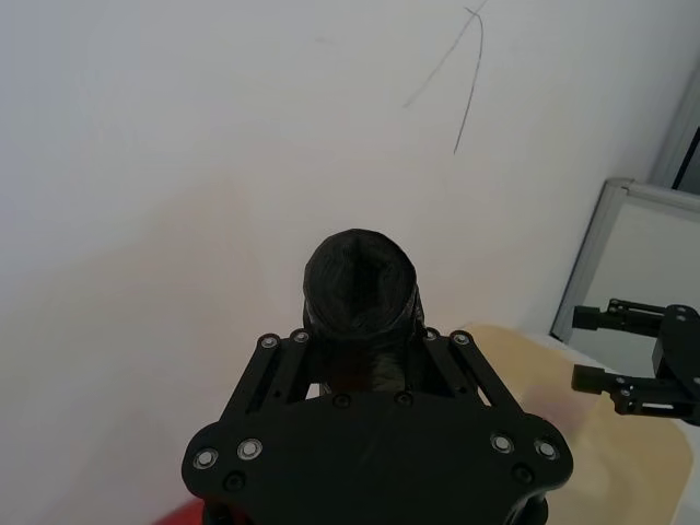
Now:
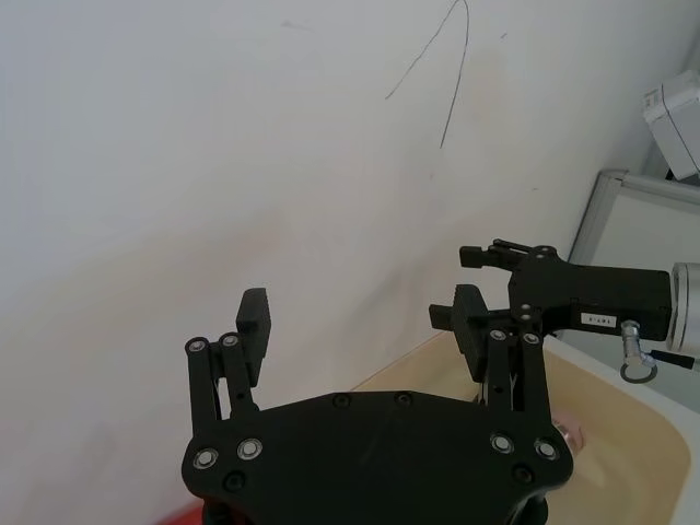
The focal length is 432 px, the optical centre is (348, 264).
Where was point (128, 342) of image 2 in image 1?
[163, 329]
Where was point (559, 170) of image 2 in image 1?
[566, 178]
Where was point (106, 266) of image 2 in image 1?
[148, 256]
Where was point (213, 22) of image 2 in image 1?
[253, 34]
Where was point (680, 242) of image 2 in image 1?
[684, 251]
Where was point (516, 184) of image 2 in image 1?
[525, 191]
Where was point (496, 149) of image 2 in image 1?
[506, 156]
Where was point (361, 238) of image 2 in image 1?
hidden
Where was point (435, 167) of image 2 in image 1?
[448, 173]
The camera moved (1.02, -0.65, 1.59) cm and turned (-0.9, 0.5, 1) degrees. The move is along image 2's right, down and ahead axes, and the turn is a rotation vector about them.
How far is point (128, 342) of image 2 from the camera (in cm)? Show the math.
In image 1: (163, 329)
Lens distortion: small
Corrected for the turn = (163, 329) rotated by (0.9, -0.5, -1) degrees = (160, 326)
Disparity in x = 160 - 128 = 32 px
Pixels from centre = 160 - 348 = -188 px
Depth = (focal length * move right - pixels from centre * move ahead) / disparity = (432 * 1.02 - (-188) * 1.59) / 32 = (440.64 - (-298.92)) / 32 = 739.56 / 32 = 23.1 cm
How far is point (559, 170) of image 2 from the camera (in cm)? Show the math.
In image 1: (566, 178)
Lens distortion: small
Corrected for the turn = (566, 178) rotated by (0.9, -0.5, -1) degrees = (560, 168)
Disparity in y = 168 - 170 = -2 px, too small to triangulate
Depth ≈ 54.8 cm
